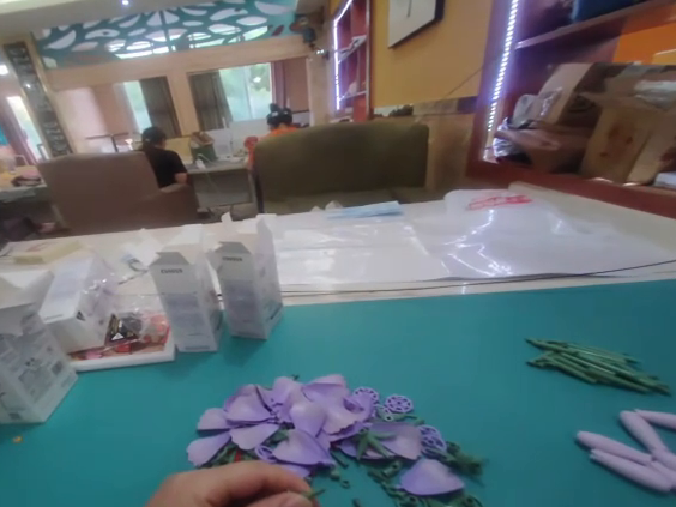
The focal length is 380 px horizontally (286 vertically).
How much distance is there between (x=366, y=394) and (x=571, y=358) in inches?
9.52

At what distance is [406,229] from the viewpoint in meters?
1.04

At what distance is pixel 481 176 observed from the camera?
1.60m

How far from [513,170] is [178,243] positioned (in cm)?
126.3

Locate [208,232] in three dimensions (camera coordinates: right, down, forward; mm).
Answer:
(-179, -40, 497)

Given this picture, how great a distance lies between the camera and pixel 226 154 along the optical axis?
13.643 ft

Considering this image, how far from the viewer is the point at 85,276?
0.52m

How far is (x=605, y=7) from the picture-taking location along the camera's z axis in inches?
42.81

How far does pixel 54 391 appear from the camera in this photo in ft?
1.26

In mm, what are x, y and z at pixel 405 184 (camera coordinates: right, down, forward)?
(263, -390, 1752)

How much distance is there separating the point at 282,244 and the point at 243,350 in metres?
0.51

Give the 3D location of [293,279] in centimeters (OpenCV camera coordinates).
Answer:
(-9.6, 7.2, 78.4)

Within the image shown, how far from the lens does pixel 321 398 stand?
397mm

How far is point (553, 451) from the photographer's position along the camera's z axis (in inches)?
14.52

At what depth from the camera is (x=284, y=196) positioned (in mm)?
1704
